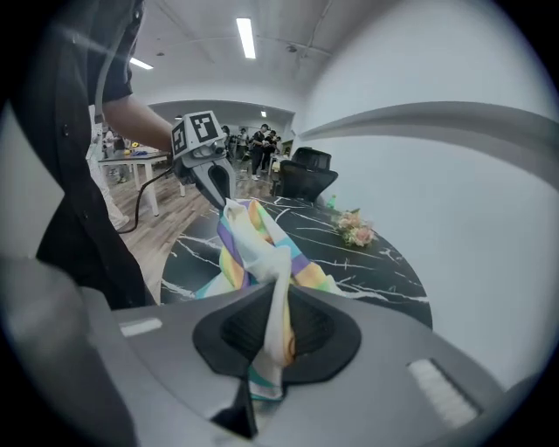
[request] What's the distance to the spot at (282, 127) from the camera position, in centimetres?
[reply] The depth is 418.7 centimetres.
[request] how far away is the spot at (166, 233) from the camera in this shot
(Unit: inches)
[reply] That's 46.4 inches.
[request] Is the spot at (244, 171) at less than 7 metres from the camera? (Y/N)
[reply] Y
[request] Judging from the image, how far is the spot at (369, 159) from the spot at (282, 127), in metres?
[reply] I get 4.302 metres.
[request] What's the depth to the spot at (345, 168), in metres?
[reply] Close to 1.369 metres.
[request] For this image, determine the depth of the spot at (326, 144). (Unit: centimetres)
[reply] About 192.1 centimetres from the camera.
